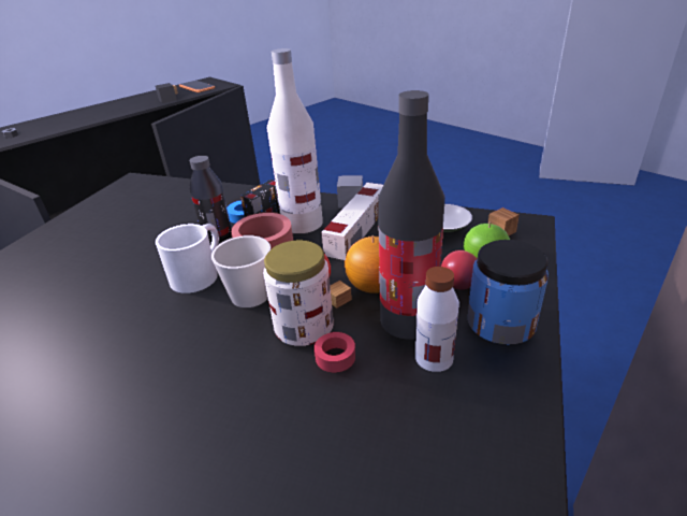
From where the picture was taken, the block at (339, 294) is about 0.66 m away.
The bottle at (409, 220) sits 0.51 m from the camera.
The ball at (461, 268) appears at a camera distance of 0.65 m.
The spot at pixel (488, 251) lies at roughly 0.57 m from the camera.
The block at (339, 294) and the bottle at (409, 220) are 0.19 m apart.
